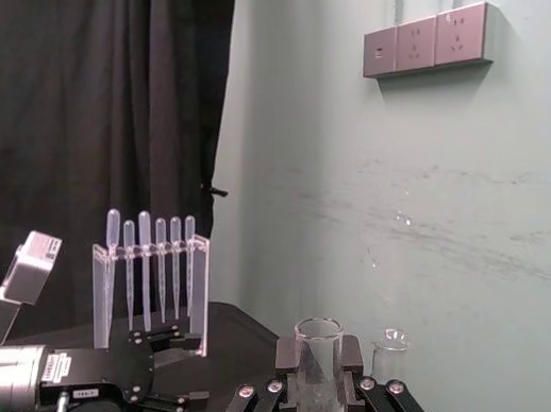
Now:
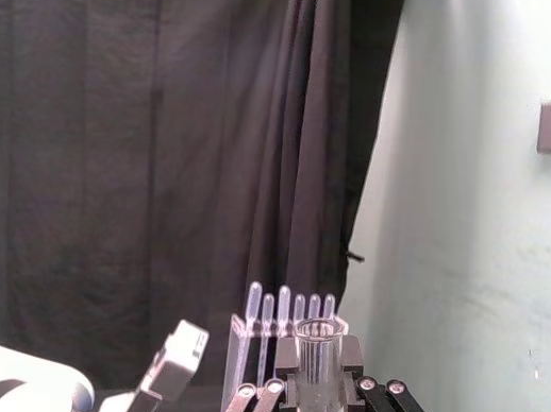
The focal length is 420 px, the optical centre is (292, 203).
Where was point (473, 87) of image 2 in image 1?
[312, 21]
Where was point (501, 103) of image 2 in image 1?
[335, 35]
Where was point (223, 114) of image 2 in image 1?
[60, 51]
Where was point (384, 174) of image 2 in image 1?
[240, 111]
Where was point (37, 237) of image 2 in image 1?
out of view
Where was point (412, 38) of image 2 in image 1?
out of view
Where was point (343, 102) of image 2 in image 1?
[189, 35]
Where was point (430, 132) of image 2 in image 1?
[278, 66]
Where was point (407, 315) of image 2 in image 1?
[272, 239]
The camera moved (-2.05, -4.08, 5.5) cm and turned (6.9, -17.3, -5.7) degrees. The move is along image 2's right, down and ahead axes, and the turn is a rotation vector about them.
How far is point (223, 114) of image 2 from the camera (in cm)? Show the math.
Match in image 1: (60, 51)
Lens distortion: small
Without the rotation = (60, 51) rotated by (-6.9, 17.3, 5.7) degrees = (222, 105)
Disparity in y = 105 - 114 = -9 px, too small to triangulate
Depth by eye ≈ 120.7 cm
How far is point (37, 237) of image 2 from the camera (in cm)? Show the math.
Match in image 1: out of view, so can't triangulate
Depth by eye ≈ 110.5 cm
